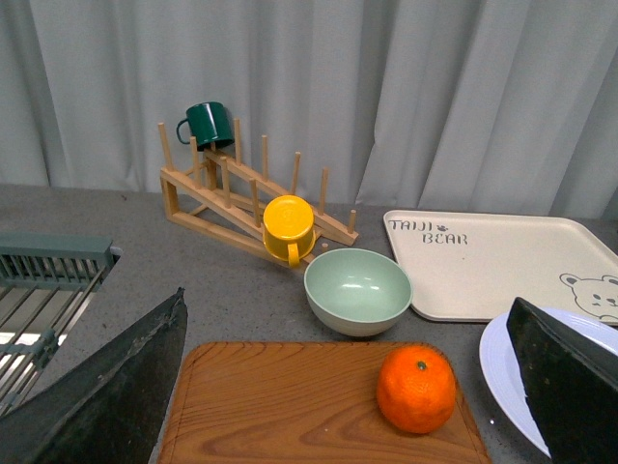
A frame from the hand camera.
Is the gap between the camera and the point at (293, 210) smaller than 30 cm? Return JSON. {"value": false}
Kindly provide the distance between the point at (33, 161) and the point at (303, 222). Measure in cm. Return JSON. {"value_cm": 59.9}
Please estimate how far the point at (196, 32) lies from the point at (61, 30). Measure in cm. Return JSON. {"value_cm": 21.1}
